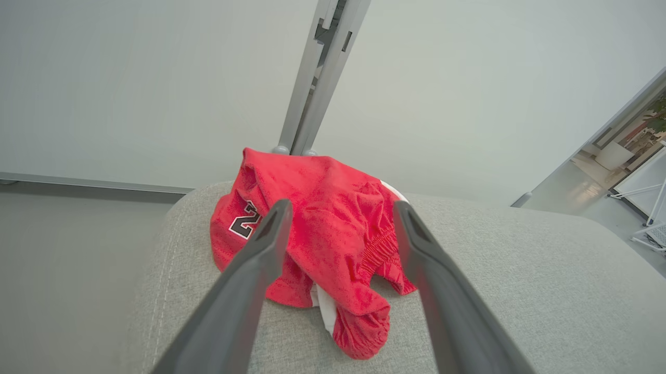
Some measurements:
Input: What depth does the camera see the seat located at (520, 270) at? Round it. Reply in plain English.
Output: The seat located at (520, 270) appears at a camera distance of 0.33 metres.
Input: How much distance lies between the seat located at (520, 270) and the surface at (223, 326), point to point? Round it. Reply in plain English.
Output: In the real scene, the seat located at (520, 270) and the surface at (223, 326) are separated by 0.40 metres, point to point.
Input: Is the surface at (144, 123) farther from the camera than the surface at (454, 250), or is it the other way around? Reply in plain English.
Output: Out of the surface at (144, 123) and the surface at (454, 250), the one further from the camera is the surface at (144, 123).
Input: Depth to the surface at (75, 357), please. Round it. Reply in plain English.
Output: The z-distance from the camera to the surface at (75, 357) is 0.37 metres.
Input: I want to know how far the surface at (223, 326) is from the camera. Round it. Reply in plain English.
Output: The distance between the lens and the surface at (223, 326) is 0.06 metres.
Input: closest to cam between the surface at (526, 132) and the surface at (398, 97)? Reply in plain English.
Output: Of the surface at (526, 132) and the surface at (398, 97), the lower depth value goes to the surface at (398, 97).
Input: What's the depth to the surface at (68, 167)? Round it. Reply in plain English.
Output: Relative to the camera, the surface at (68, 167) sits at a depth of 0.49 metres.
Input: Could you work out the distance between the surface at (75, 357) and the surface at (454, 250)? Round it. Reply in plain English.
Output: The vector from the surface at (75, 357) to the surface at (454, 250) has a length of 0.59 metres.
